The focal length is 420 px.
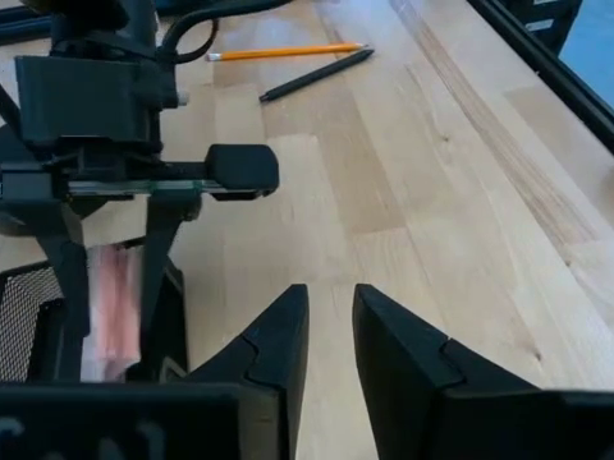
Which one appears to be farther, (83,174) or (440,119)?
(440,119)

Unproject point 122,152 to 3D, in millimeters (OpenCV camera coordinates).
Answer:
(-90, -38, 199)

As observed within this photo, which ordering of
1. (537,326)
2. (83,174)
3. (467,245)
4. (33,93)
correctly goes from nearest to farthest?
(33,93) < (83,174) < (537,326) < (467,245)

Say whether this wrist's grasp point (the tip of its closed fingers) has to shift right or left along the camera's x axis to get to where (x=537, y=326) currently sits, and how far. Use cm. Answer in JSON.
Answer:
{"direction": "right", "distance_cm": 13.7}

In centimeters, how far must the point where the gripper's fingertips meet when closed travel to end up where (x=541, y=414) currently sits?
7.2

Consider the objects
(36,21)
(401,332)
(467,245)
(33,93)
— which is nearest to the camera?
(401,332)

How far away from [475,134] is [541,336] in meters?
0.190

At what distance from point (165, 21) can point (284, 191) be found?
36.6cm

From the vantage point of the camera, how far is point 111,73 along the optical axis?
0.537 ft

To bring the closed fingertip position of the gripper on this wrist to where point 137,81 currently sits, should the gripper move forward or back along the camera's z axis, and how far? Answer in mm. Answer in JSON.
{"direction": "forward", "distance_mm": 60}

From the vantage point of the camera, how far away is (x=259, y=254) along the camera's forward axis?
0.308 m

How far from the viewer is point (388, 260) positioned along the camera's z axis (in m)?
0.297

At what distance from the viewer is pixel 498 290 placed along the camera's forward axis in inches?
10.89

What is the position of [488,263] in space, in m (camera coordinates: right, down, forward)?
(0.125, 0.024, 0.290)

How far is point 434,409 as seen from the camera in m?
0.061

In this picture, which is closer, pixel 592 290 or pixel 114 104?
pixel 114 104

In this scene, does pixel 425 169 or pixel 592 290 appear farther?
pixel 425 169

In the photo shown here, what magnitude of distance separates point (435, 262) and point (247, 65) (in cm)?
31.6

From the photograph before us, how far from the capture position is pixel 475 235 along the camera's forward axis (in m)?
0.306

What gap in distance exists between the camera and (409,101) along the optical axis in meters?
0.408

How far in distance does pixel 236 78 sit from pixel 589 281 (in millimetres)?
378

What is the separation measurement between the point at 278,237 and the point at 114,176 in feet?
0.462

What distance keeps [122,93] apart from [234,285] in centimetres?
15.9

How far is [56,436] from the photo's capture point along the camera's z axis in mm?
36

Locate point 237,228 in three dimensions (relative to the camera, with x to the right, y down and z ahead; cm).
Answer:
(-5.5, -0.1, 32.5)

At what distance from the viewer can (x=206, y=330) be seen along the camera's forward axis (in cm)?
27.2

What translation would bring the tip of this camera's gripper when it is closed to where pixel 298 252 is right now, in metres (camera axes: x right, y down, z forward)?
(-0.013, -0.004, 0.197)
